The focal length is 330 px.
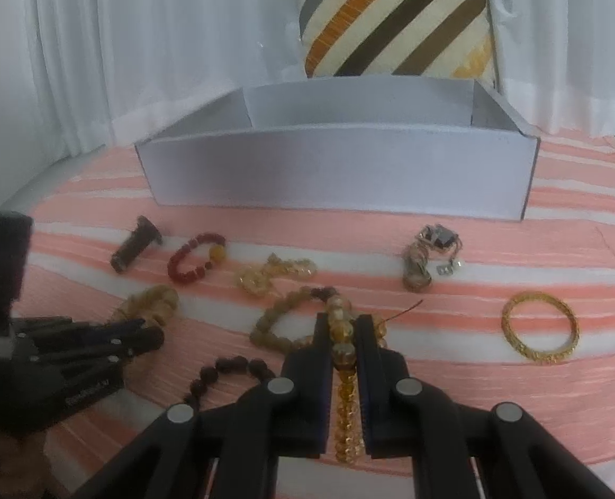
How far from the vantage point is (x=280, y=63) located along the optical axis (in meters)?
0.625

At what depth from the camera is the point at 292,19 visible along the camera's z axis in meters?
0.570

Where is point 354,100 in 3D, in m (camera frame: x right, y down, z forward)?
(0.083, -0.277, 0.555)

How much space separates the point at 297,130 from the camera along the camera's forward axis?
31.1 centimetres

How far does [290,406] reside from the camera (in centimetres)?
7.0

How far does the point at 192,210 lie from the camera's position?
0.413 metres

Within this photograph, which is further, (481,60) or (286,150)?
(481,60)

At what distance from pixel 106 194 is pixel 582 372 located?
71.3 cm

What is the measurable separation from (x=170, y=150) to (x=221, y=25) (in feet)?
1.436

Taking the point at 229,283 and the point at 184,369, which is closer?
the point at 184,369

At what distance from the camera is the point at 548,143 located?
448 millimetres

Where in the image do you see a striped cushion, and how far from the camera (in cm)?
(396,14), 46.1 cm

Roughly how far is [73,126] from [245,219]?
3.083 ft

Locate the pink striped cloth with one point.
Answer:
(613, 399)

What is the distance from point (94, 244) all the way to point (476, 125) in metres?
0.621

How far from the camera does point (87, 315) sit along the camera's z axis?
0.281 m

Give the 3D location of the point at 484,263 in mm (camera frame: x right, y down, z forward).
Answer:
(156, 14, 260)

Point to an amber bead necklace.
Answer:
[346, 394]

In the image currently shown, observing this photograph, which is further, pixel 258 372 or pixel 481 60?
pixel 481 60

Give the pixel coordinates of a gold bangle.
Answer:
(539, 328)

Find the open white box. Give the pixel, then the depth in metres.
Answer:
(338,167), 0.325 metres

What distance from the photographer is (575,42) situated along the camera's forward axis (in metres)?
0.369
